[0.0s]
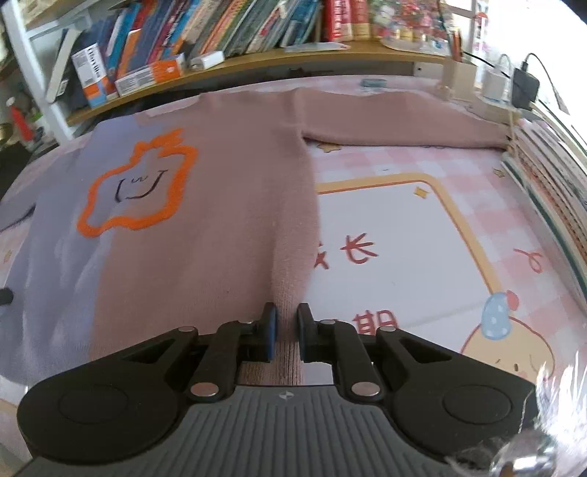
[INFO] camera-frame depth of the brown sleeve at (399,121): 289 mm
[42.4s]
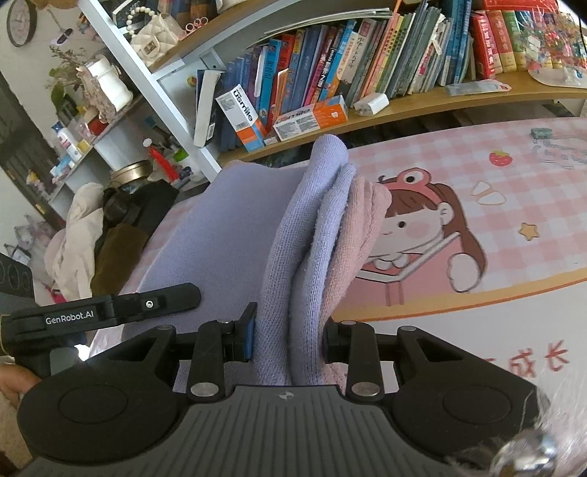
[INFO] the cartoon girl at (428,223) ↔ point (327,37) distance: 376 mm
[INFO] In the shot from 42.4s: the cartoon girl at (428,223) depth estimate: 280 mm
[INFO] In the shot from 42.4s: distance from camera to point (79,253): 601 mm
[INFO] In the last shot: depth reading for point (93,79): 424 mm
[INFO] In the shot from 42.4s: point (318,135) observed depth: 488 mm
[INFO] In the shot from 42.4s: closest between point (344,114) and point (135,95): point (344,114)
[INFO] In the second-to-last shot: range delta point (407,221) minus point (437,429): 168 mm
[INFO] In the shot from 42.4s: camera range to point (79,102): 829 mm
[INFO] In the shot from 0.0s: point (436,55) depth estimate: 410 mm
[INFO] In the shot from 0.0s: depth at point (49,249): 224 mm
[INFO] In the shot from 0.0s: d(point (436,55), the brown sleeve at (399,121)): 333 mm
